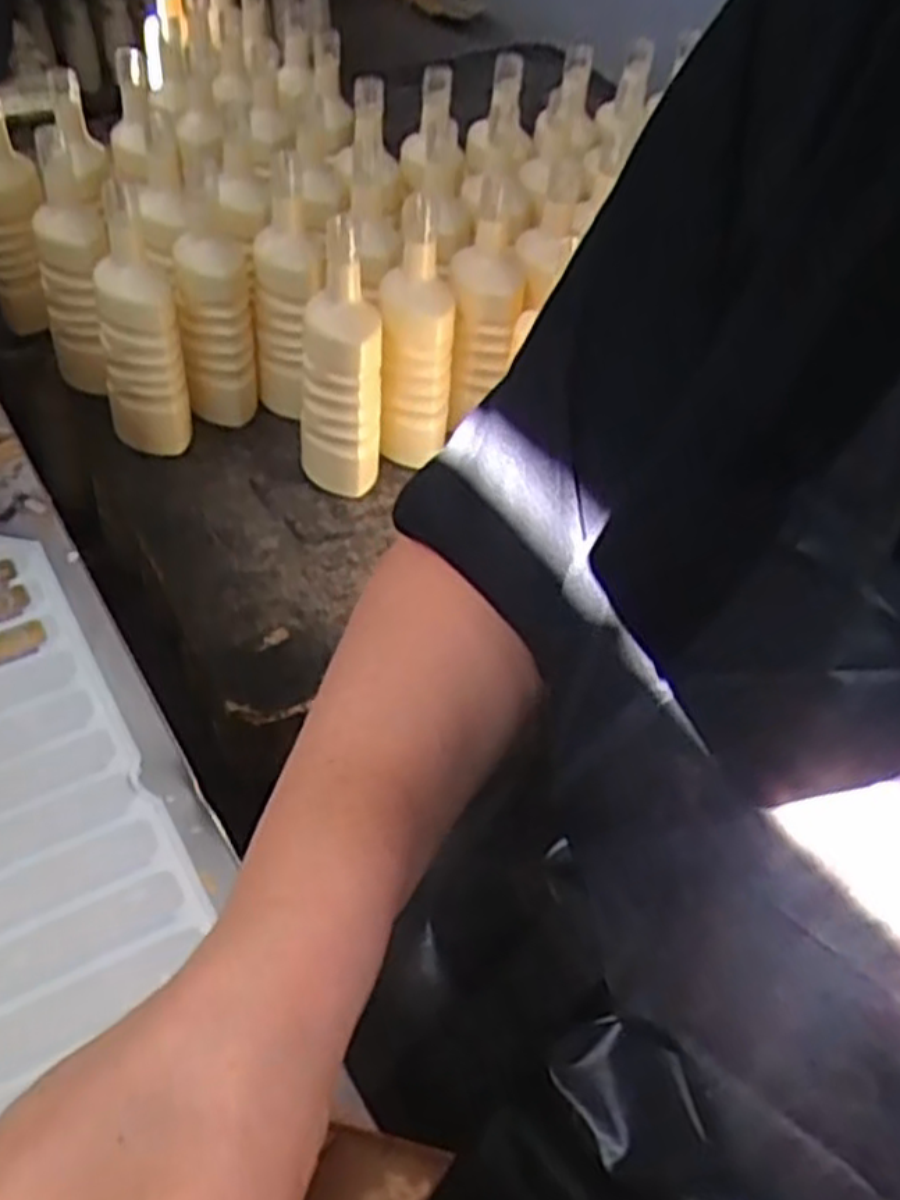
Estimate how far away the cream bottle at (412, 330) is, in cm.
90.3
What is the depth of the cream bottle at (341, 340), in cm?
87.5
